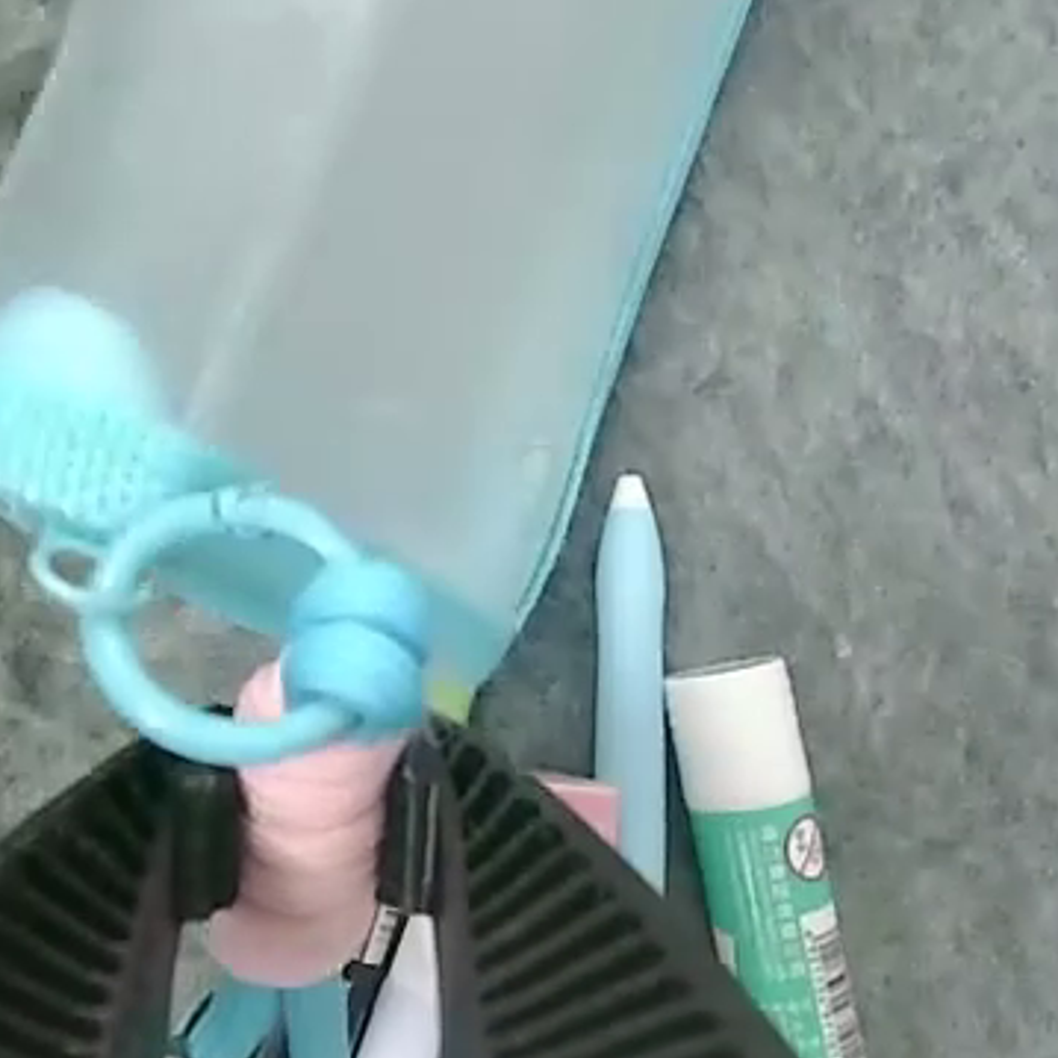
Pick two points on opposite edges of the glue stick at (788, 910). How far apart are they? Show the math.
Real size ≈ 1.9 cm
Endpoints: (715, 926), (836, 901)
Size in pixels = sqrt((836 - 715)^2 + (926 - 901)^2) = 124 px
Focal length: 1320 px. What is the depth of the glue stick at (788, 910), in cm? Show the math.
Distance from the camera = focal length * real size / size in pixels = 1320 * 1.9 / 124 = 20.2 cm
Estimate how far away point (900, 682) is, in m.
0.231
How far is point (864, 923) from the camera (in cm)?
22.8
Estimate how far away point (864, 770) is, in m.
0.229
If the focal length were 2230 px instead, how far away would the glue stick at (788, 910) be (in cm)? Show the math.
Distance from the camera = focal length * real size / size in pixels = 2230 * 1.9 / 124 = 34.2 cm
